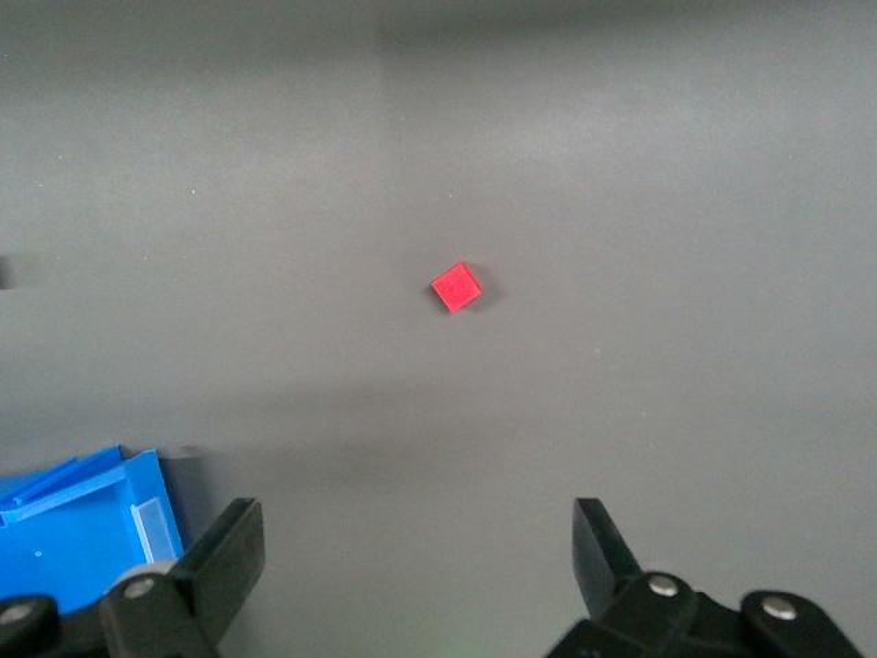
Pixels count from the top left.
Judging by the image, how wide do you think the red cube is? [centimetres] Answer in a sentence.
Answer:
The width of the red cube is 4.0 cm.
